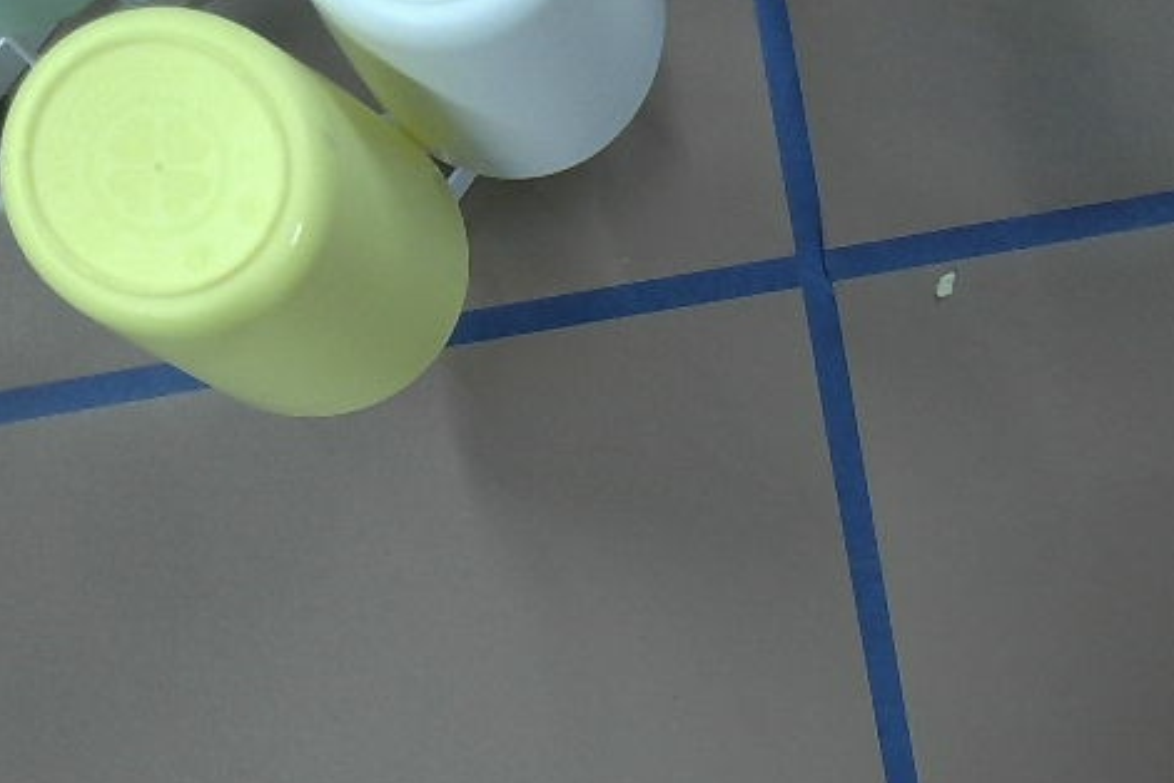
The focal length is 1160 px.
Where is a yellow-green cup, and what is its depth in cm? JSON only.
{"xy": [208, 198], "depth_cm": 19.9}
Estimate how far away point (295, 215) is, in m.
0.202
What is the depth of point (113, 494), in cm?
35.7
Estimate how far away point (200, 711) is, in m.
0.361
